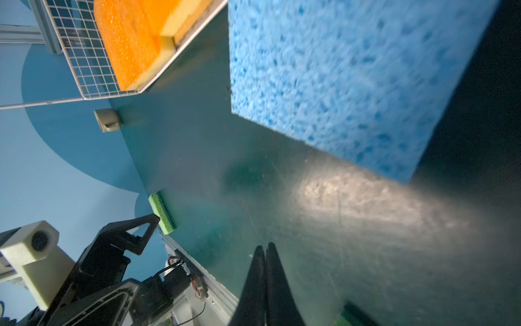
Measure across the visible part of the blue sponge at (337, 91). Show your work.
Real size ≈ 12.1 cm
Edge pixels: (232, 91), (453, 91)
Size in the image = 453 - 232 = 221 px
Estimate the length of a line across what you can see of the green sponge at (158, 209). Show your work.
Real size ≈ 11.4 cm
Edge pixels: (152, 194), (169, 232)
Size in the image = √((169 - 152)² + (232 - 194)²) = 42 px
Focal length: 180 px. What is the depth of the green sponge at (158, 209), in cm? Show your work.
Distance = focal length · real size / size in the image = 180 · 11.4 / 42 = 48.9 cm
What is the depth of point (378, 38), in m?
0.074
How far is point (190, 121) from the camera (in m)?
0.246
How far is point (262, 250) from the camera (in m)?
0.087
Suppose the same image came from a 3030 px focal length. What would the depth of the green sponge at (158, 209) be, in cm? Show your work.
Distance = focal length · real size / size in the image = 3030 · 11.4 / 42 = 822.4 cm
